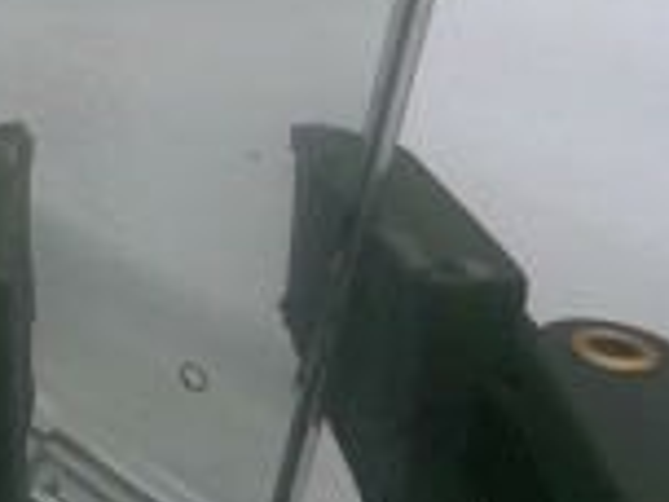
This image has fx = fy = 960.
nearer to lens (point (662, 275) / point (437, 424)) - Point (437, 424).
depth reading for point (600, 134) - 19 centimeters.
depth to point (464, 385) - 8 centimeters.
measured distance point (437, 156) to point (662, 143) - 4 centimeters.
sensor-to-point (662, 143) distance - 18 centimeters.
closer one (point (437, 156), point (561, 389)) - Point (561, 389).
